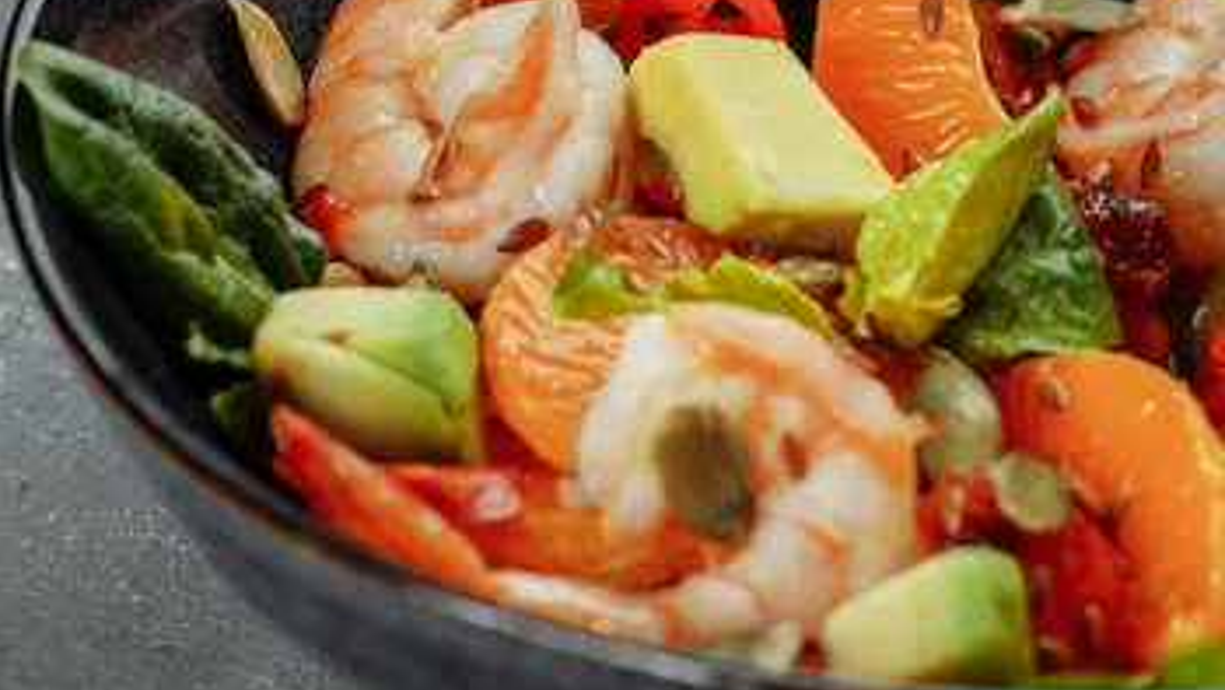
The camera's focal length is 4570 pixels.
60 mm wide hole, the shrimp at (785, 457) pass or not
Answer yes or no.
Yes
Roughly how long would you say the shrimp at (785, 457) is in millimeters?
65 mm
